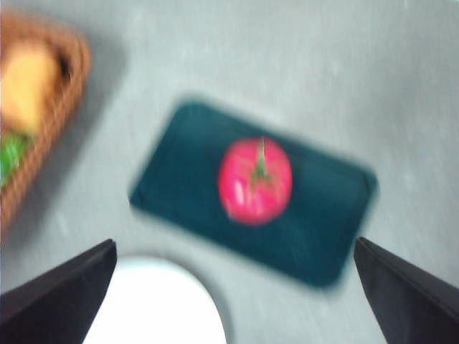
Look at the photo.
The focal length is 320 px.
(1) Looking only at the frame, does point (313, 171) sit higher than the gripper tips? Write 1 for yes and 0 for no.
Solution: 1
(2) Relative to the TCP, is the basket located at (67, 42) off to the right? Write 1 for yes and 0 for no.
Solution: 0
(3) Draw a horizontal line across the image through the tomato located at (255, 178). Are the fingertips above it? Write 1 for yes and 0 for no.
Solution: 0
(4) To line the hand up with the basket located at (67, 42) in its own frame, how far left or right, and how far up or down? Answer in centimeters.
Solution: 18.5 centimeters left, then 7.5 centimeters up
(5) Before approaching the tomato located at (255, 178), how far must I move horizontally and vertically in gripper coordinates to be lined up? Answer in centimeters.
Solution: 2.0 centimeters right, then 5.2 centimeters down
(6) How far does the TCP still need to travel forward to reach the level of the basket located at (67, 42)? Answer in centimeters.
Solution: 28.1 centimeters
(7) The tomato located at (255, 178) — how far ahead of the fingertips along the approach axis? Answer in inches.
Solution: 7.6 inches
